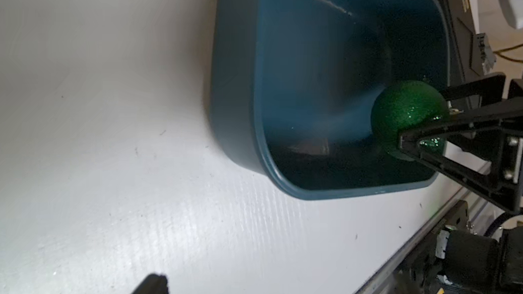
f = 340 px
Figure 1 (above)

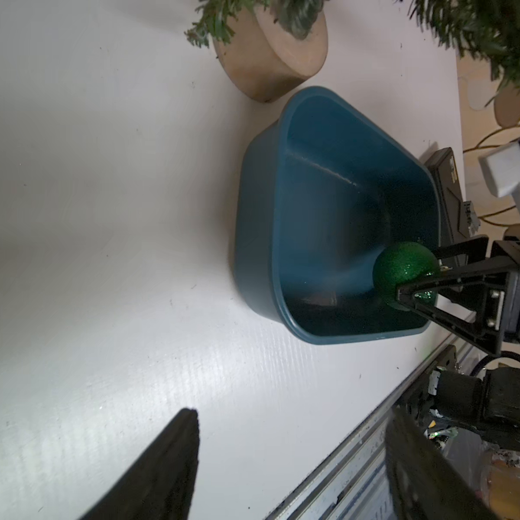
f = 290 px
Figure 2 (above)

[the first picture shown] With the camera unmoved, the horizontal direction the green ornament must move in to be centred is left.
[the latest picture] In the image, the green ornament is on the right.
